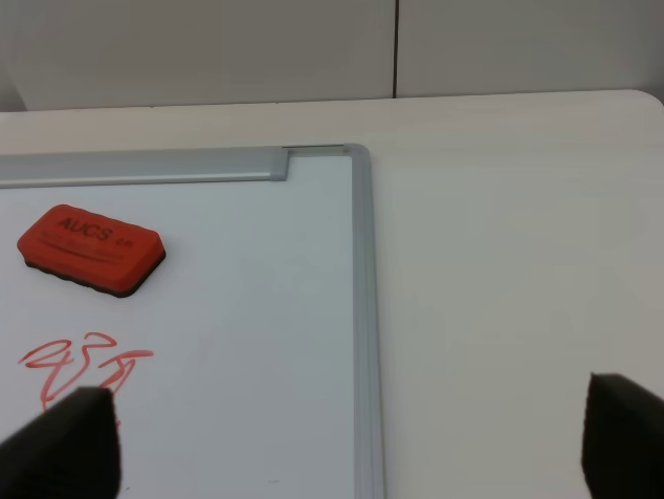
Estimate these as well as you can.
depth from camera for pixel column 120, row 112
[centimetres] Return JSON. -> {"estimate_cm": 67.6}
depth from camera for pixel column 252, row 109
[centimetres] Return JSON. -> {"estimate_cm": 67.5}
depth from camera for pixel column 446, row 413
[centimetres] Return JSON. -> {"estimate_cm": 41.3}
